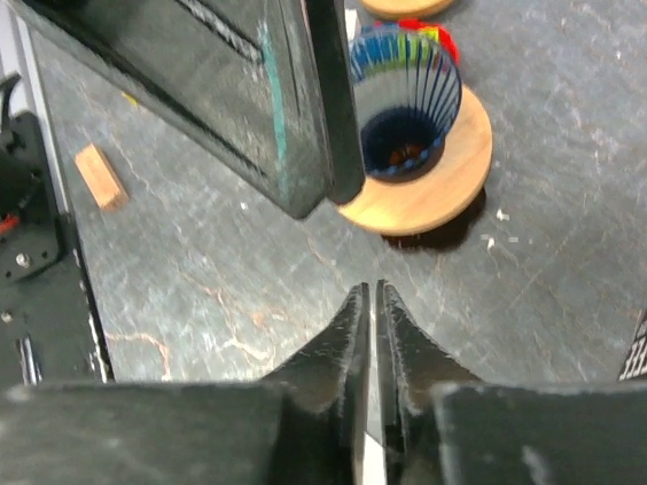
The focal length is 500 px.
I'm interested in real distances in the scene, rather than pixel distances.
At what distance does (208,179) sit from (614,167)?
35.7 centimetres

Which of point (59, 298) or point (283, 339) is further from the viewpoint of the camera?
point (59, 298)

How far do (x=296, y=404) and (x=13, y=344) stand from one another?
529 mm

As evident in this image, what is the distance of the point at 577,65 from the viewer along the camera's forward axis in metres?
0.406

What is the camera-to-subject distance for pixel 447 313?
0.372m

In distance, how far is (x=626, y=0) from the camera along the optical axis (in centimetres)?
41.2

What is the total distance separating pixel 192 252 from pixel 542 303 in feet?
0.989

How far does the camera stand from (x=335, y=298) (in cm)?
40.4

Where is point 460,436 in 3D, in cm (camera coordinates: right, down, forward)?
(0.9, 1.2, 3.1)

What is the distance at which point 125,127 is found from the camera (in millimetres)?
539

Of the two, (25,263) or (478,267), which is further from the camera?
(25,263)

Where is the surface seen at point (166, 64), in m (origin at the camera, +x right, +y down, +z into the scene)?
(-0.035, -0.040, 0.116)

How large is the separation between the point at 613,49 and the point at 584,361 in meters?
0.269

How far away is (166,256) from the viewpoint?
0.468 meters

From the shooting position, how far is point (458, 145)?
0.311 metres

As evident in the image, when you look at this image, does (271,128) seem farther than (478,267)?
No

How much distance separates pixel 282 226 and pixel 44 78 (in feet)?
1.222

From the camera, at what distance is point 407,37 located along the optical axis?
0.287 metres

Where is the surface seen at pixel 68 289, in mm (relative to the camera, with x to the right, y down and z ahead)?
(-234, 43, 486)

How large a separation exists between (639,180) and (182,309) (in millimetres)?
389

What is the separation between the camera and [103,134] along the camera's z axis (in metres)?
0.545

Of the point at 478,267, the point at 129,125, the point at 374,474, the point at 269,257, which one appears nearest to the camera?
the point at 374,474

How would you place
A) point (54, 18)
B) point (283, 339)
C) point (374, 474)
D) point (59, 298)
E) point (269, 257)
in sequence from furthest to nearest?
1. point (59, 298)
2. point (269, 257)
3. point (283, 339)
4. point (54, 18)
5. point (374, 474)
